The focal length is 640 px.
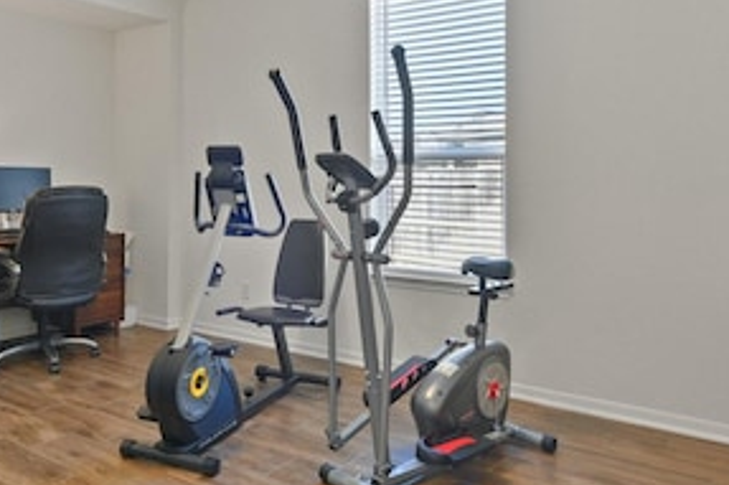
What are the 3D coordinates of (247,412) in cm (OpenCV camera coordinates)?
(-57, 81, 321)

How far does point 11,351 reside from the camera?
4055mm

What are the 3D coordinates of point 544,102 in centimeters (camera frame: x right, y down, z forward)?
(95, -75, 330)

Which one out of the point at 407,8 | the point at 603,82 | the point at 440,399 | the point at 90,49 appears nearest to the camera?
the point at 440,399

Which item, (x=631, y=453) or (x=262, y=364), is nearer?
(x=631, y=453)

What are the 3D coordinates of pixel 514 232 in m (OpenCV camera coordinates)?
(0.81, -0.08, 3.49)

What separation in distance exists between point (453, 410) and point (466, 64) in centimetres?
194

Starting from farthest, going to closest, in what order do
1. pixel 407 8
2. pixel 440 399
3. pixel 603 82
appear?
1. pixel 407 8
2. pixel 603 82
3. pixel 440 399

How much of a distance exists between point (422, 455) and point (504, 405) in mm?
501

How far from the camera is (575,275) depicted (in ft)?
10.9

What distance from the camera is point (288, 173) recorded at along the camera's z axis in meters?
4.38

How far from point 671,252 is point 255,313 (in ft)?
7.04

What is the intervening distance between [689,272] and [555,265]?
0.63 metres

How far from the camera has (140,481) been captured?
8.62ft

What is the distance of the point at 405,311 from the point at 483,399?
121 centimetres

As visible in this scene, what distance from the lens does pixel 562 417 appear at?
10.8 ft

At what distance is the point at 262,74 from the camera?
4425 millimetres

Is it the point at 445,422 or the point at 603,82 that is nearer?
the point at 445,422

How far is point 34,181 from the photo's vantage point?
4641 mm

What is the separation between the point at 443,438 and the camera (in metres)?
2.67

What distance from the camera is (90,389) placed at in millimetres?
3689

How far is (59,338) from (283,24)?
264 cm

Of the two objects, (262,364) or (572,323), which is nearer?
(572,323)
